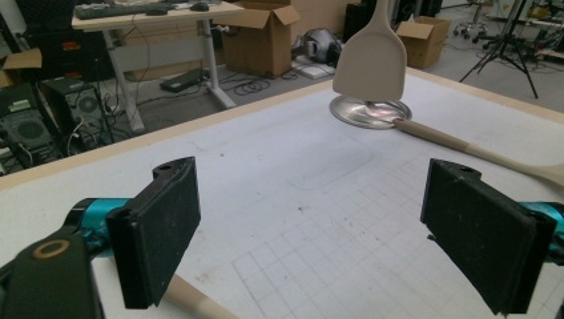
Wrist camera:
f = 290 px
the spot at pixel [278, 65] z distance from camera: 238.9 cm
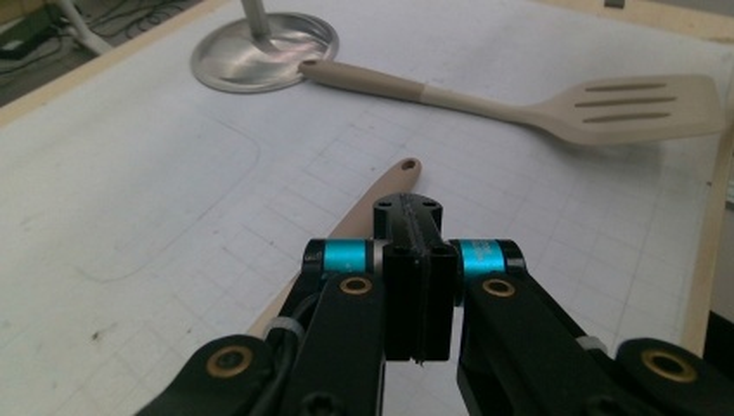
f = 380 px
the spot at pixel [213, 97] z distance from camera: 33.6 cm
